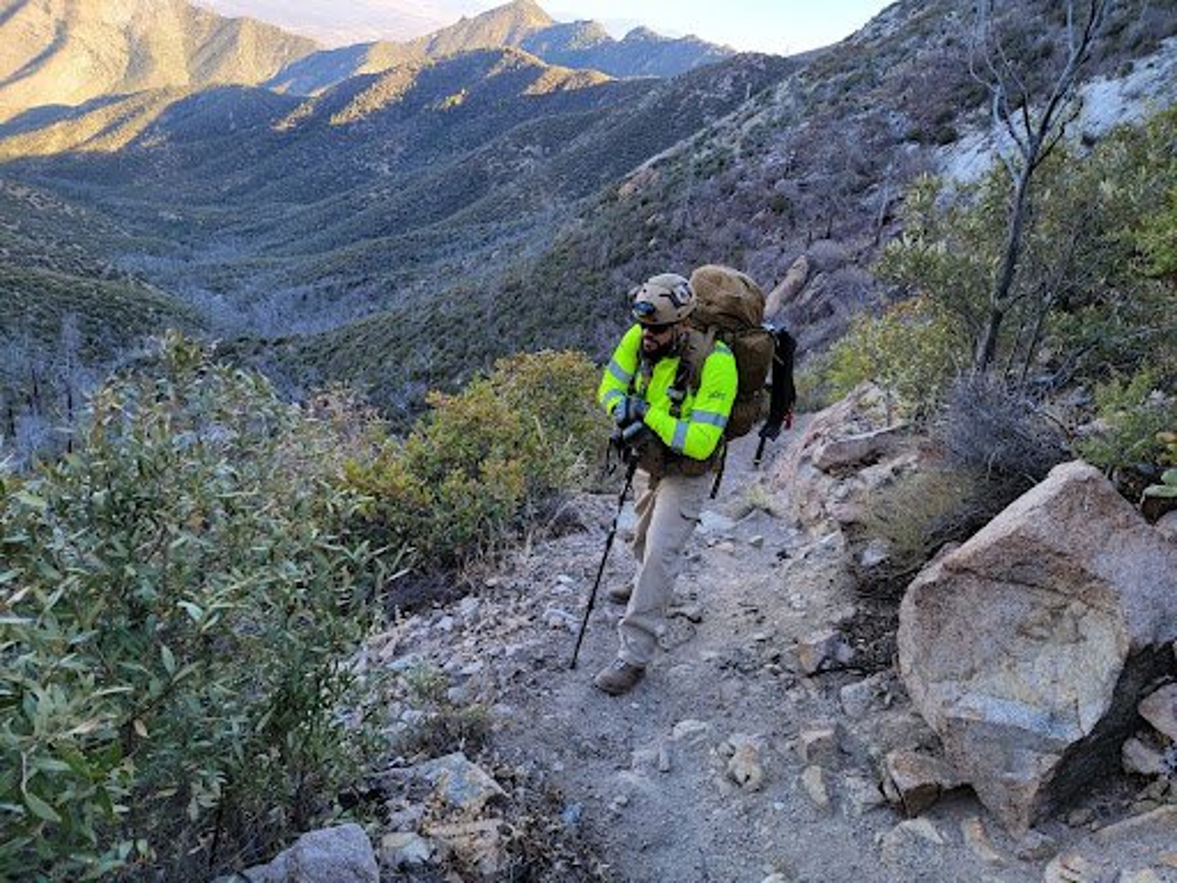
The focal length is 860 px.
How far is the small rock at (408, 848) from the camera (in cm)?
285.9
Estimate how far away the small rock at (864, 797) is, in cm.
330.3
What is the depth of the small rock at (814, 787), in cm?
339.7
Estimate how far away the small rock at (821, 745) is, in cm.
353.3
